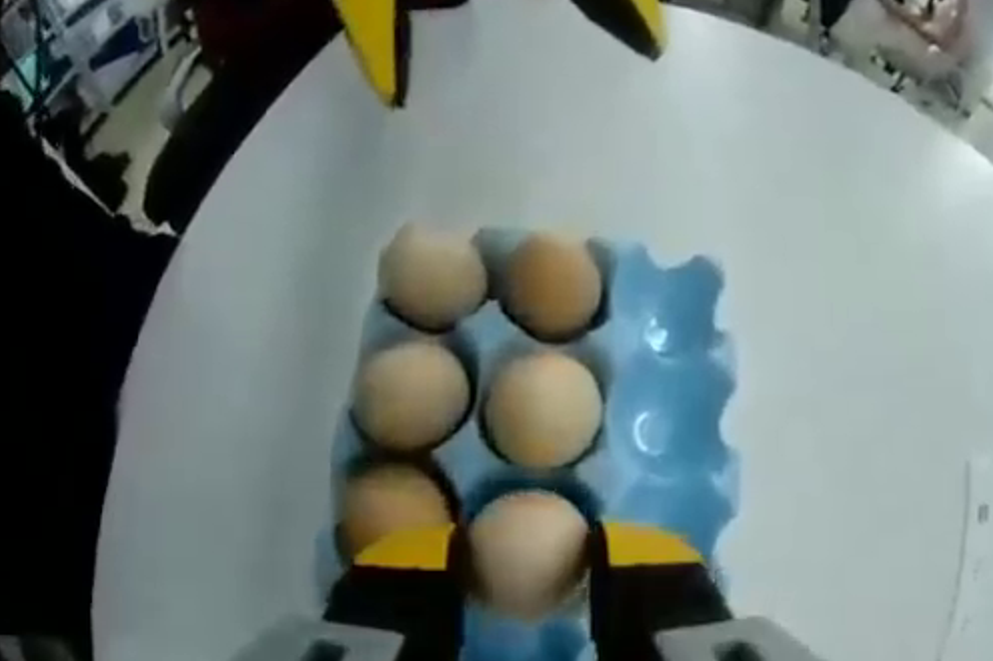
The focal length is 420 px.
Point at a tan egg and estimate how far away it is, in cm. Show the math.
Location: (431, 273)
Edge pixels: (378, 265), (484, 294)
Size in the image = sqrt((484 - 378)^2 + (294 - 265)^2) = 110 px
Actual size: about 4.2 cm
Distance from the camera = focal length * actual size / size in the image = 420 * 4.2 / 110 = 16.0 cm
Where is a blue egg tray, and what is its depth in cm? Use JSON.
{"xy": [657, 465], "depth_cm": 14.1}
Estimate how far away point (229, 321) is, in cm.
19.4
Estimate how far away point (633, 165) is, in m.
0.23
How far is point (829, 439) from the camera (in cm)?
16.4
